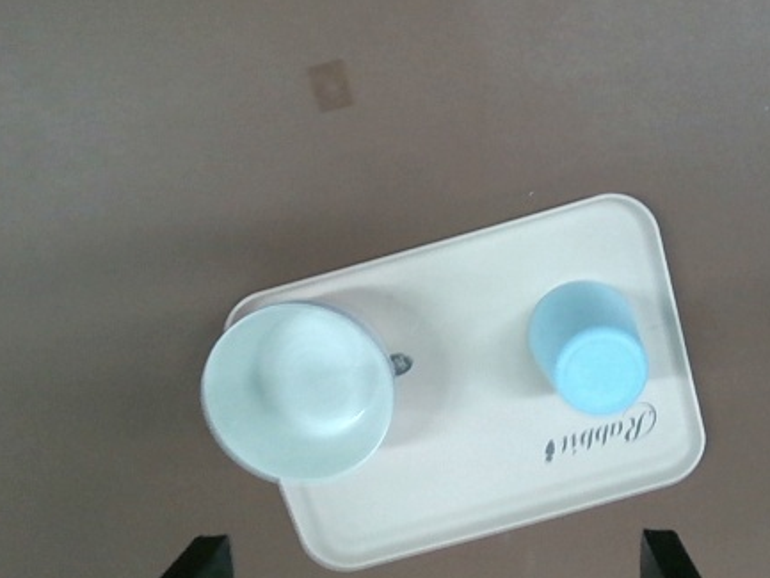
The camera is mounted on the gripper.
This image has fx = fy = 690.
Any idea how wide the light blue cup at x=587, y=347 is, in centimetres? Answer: Around 6.1 cm, I'd say.
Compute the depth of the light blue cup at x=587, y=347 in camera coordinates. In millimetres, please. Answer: The depth is 395 mm.
